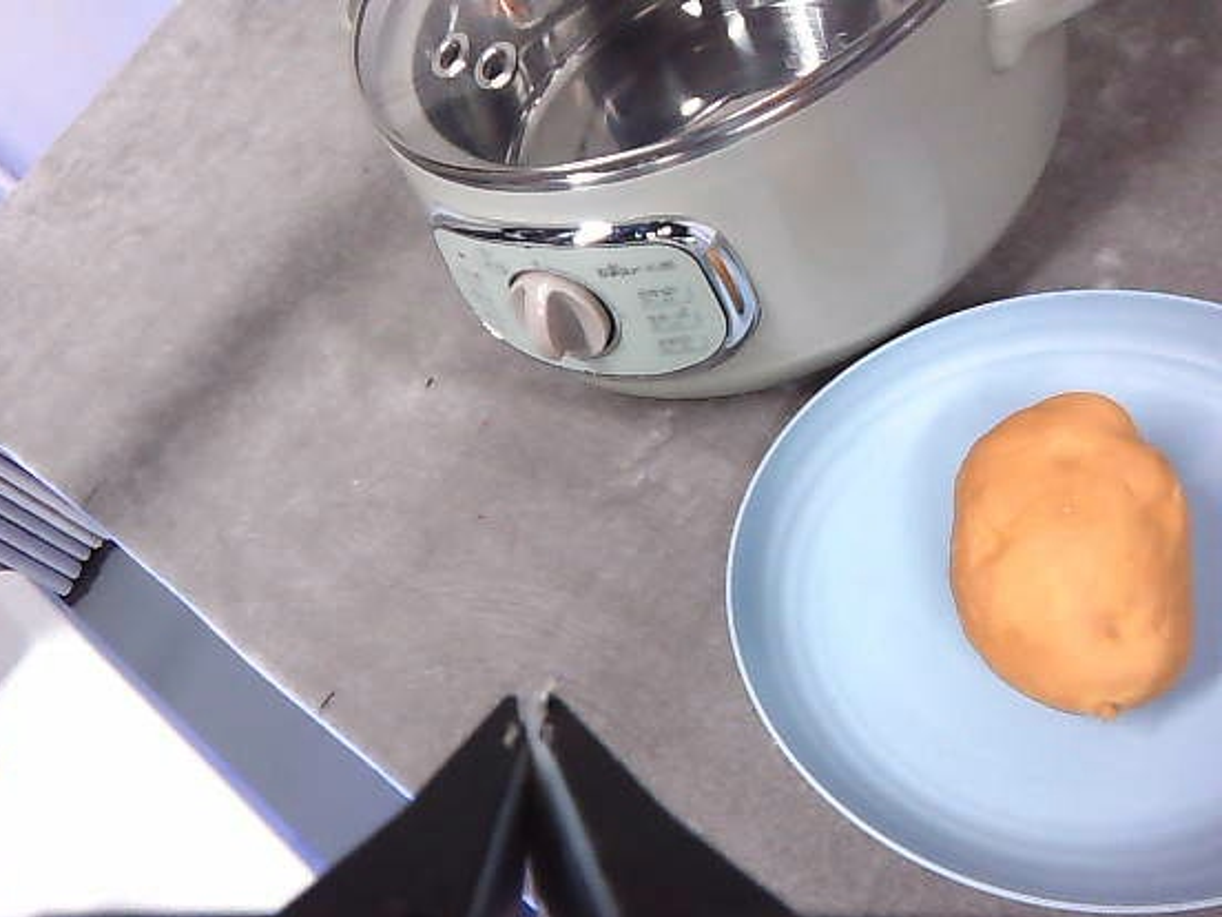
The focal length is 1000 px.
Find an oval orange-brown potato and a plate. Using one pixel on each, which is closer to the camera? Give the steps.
Oval orange-brown potato: pixel (1072, 554), depth ≈ 26.5 cm
Plate: pixel (1032, 802), depth ≈ 29.1 cm
Depths: 26.5 < 29.1
Answer: oval orange-brown potato
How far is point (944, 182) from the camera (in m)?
0.32
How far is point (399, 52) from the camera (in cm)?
38.1
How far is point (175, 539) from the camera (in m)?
0.50
